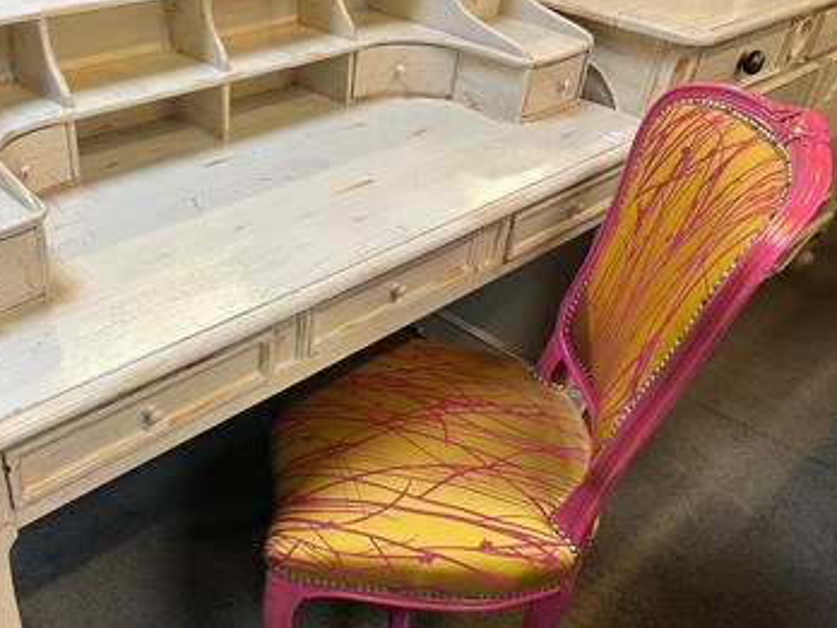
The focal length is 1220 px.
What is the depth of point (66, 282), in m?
1.421
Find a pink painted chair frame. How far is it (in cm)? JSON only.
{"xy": [604, 460], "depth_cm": 148.2}
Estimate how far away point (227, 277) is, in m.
1.441
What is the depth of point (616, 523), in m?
2.167
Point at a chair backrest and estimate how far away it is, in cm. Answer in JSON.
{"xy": [677, 258], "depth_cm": 147.4}
